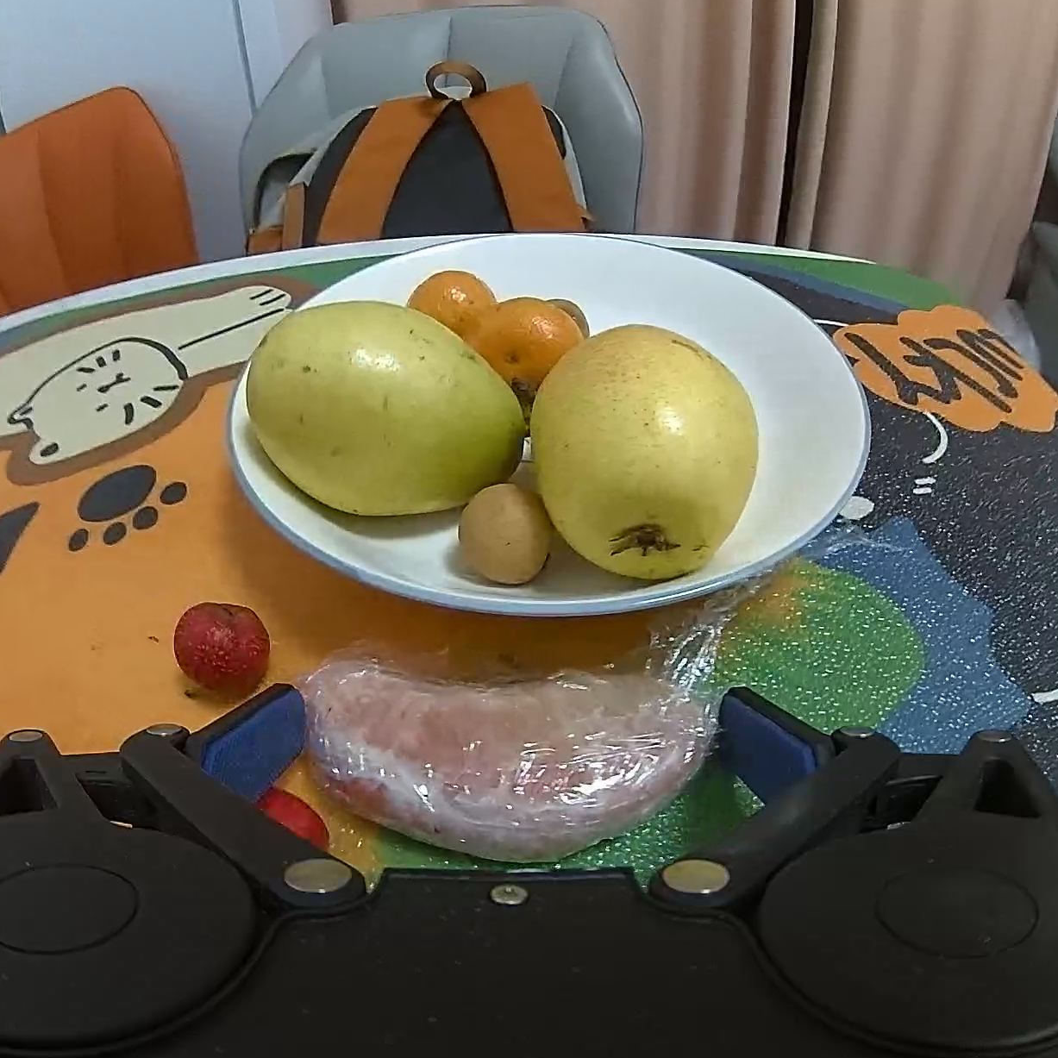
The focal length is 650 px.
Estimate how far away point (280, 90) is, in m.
0.61
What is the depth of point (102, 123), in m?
0.67
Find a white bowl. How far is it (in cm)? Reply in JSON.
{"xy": [803, 389], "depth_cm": 20.1}
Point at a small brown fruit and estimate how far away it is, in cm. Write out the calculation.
Pixel: (506, 529)
Opposite edges: (490, 579), (520, 488)
Size in pixels = √((520 - 490)² + (579 - 488)²) = 96 px
Real size ≈ 2.5 cm
Depth = focal length × real size / size in pixels = 650 × 2.5 / 96 = 16.9 cm
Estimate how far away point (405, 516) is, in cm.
19.1
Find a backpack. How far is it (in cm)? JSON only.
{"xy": [435, 163], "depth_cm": 56.3}
